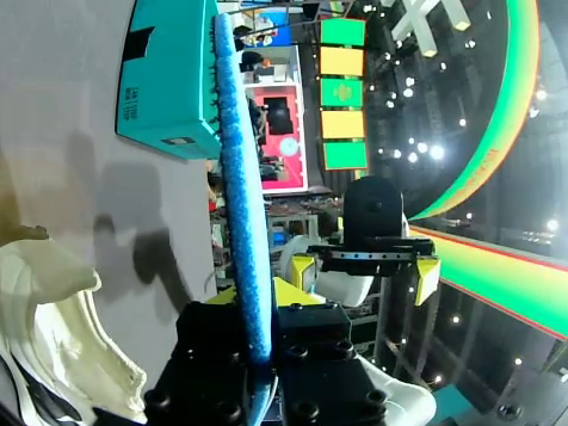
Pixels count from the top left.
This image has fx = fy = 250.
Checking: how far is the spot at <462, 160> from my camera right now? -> Relative to the camera, the spot at <462, 160> sits at a depth of 4.12 m.
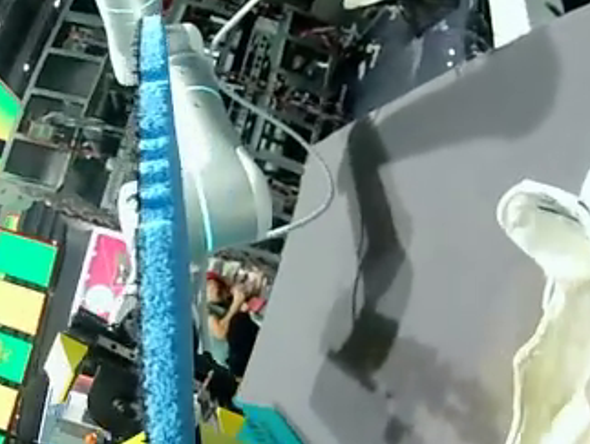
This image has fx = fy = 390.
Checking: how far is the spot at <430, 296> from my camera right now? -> Relative to the camera, the spot at <430, 296> sits at a depth of 0.45 m.
